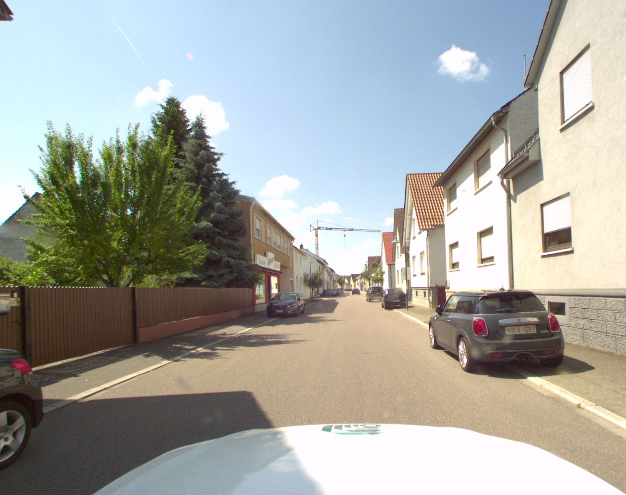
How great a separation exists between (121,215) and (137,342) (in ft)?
13.3

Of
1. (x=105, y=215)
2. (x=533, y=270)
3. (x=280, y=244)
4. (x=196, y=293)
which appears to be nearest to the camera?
(x=533, y=270)

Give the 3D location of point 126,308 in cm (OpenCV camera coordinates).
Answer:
(-535, 179, 1102)

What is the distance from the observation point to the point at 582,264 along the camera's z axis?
7675mm

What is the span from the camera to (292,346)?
31.6 feet

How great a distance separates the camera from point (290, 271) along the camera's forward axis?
42.1 m

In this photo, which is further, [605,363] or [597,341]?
[597,341]

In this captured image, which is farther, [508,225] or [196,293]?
[196,293]

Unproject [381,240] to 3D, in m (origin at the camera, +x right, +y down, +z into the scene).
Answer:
(11.26, -1.08, 58.83)

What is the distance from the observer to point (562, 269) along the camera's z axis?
840 centimetres

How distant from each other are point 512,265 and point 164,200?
11.5 m

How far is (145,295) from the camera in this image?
38.8 feet

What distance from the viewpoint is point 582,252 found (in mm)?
7672

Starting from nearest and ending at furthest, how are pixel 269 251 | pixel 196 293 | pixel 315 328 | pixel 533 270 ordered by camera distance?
pixel 533 270 → pixel 315 328 → pixel 196 293 → pixel 269 251

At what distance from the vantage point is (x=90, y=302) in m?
9.51

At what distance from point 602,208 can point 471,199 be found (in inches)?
320

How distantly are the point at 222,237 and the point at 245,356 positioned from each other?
483 inches

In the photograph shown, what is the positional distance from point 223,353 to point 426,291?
18.1 m

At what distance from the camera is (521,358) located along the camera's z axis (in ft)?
19.4

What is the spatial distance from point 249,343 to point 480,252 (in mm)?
9730

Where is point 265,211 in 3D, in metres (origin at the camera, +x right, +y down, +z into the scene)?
(-3.47, -2.60, 28.52)

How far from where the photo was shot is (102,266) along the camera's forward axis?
37.6ft

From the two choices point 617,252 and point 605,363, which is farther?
point 617,252
